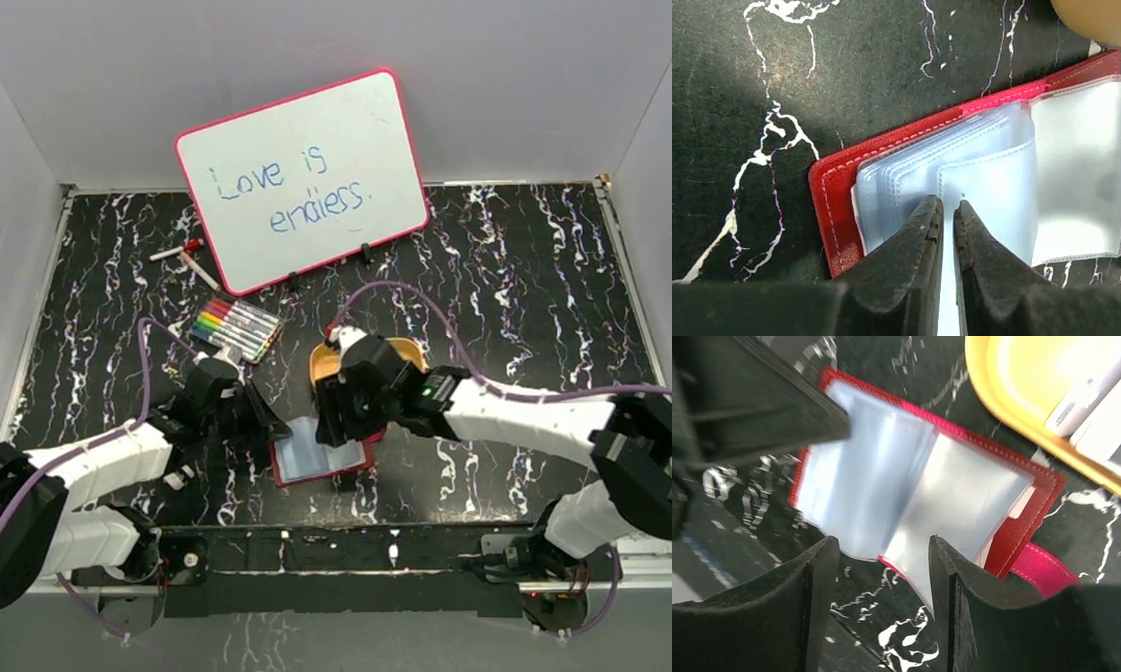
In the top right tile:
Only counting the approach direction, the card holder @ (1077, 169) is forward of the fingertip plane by 4.3 centimeters.
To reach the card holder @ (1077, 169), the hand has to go right.
